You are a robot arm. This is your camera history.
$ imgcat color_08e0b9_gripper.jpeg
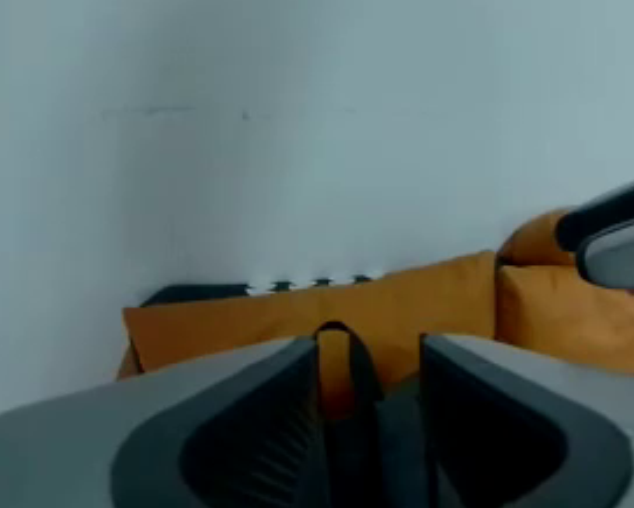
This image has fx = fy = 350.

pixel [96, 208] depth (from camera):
51.6 centimetres
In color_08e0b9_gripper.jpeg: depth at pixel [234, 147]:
50.5 centimetres
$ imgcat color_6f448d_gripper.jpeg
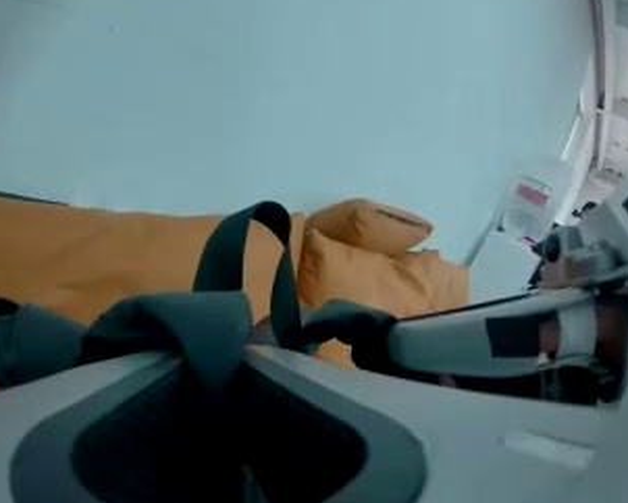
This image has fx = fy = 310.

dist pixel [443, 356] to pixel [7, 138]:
54.9 centimetres
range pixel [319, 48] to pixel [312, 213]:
37.0 centimetres
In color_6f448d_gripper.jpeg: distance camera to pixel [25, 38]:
23.9 centimetres
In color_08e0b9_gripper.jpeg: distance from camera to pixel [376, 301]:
51.9 centimetres
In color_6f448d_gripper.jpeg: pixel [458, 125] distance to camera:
104.8 centimetres
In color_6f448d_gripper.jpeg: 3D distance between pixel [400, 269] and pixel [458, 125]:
60.0 centimetres
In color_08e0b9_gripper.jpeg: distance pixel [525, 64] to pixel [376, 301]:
49.8 centimetres
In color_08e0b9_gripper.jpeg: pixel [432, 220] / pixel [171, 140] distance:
45.6 centimetres
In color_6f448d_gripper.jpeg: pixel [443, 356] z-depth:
15.4 centimetres
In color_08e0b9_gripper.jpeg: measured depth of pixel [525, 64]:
49.7 centimetres
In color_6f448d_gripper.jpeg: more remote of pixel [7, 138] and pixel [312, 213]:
pixel [312, 213]
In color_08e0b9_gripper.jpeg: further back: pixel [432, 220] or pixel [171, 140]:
pixel [432, 220]
